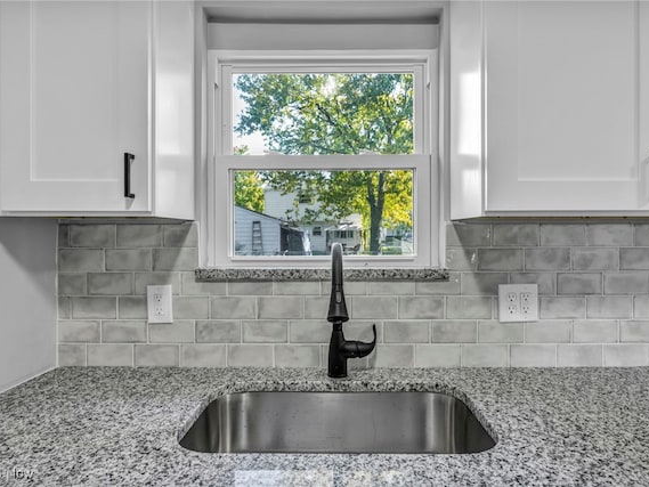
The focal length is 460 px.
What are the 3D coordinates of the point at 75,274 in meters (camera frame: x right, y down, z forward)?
(-0.80, 0.10, 1.51)

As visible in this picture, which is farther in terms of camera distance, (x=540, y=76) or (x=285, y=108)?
(x=285, y=108)

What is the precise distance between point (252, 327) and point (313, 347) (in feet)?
0.67

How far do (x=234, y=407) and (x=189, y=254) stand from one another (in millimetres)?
495

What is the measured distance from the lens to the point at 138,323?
150cm

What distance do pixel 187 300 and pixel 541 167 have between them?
3.62 ft

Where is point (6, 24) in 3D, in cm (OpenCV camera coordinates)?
(-78, -54, 116)

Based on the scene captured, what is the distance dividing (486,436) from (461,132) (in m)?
0.82

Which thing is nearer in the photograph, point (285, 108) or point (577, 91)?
point (577, 91)

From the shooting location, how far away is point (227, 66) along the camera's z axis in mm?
1609

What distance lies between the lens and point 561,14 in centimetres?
115

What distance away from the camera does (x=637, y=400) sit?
45.3 inches

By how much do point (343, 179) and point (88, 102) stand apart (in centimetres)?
79

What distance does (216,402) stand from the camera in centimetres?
130

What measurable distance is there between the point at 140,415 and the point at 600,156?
50.3 inches

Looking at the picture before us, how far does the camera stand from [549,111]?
3.77 feet

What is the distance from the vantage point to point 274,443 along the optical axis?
1.35m

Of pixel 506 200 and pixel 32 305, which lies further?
pixel 32 305

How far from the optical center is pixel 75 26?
1.16 m

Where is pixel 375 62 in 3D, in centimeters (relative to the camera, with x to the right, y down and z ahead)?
(18, -62, 158)

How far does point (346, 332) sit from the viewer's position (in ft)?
4.85
